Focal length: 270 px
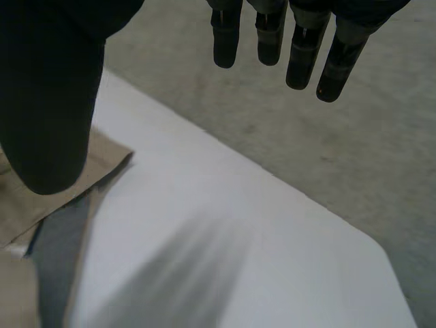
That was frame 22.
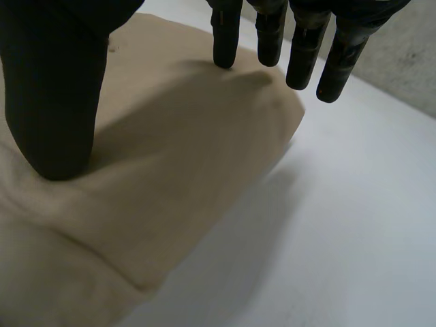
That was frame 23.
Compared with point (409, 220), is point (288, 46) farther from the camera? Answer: yes
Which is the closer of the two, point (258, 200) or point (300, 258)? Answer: Point (300, 258), by the look of it.
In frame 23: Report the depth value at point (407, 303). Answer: About 6.0 inches from the camera.
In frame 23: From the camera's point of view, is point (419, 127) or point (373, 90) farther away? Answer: It would be point (373, 90).
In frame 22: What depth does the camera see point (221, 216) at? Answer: I'd estimate 17.0 inches.
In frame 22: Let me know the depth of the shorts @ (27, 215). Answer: It's about 10.7 inches away.
